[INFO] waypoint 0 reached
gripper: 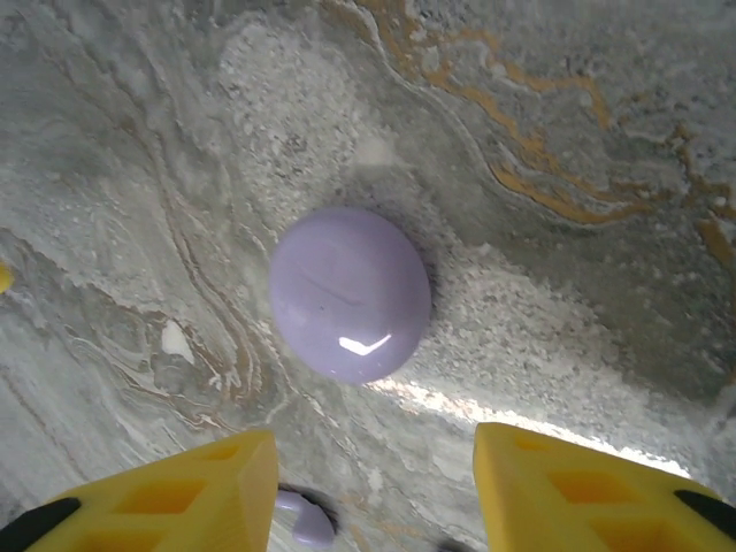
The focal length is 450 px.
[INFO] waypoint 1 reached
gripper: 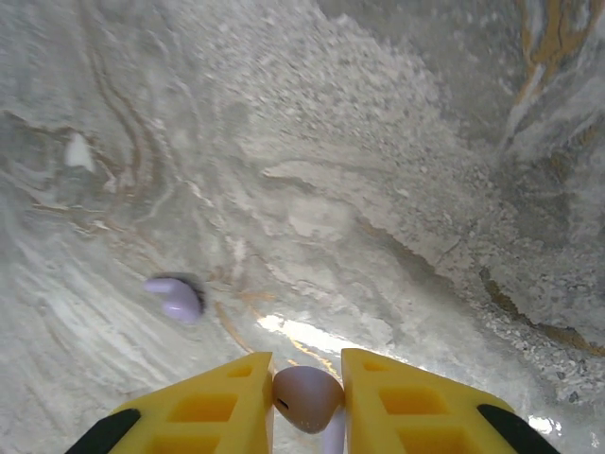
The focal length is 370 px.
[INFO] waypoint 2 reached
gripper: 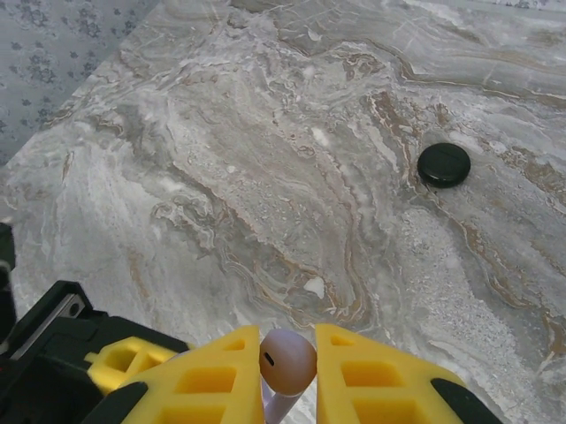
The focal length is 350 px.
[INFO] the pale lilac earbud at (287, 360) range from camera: 8 centimeters
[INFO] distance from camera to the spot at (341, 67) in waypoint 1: 12 centimeters
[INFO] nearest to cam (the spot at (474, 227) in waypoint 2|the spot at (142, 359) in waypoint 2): the spot at (142, 359) in waypoint 2
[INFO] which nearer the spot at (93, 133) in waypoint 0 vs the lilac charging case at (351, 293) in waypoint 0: the lilac charging case at (351, 293) in waypoint 0
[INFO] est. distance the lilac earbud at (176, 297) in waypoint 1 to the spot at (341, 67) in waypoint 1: 11 centimeters
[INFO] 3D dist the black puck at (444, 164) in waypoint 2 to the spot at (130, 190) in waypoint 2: 38 centimeters
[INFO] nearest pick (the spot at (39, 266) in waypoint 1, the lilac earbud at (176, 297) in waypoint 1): the lilac earbud at (176, 297) in waypoint 1
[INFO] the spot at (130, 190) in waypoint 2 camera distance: 45 centimeters
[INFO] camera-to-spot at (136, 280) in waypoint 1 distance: 18 centimeters
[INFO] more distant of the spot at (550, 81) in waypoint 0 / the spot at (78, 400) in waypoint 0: the spot at (78, 400) in waypoint 0
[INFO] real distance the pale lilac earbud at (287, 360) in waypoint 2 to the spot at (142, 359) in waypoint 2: 8 centimeters
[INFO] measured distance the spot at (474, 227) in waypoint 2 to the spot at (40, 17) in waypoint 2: 69 centimeters
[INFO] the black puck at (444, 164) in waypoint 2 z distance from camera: 34 centimeters
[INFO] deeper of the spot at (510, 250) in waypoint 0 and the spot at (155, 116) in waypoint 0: the spot at (155, 116) in waypoint 0
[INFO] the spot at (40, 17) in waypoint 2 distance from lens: 55 centimeters
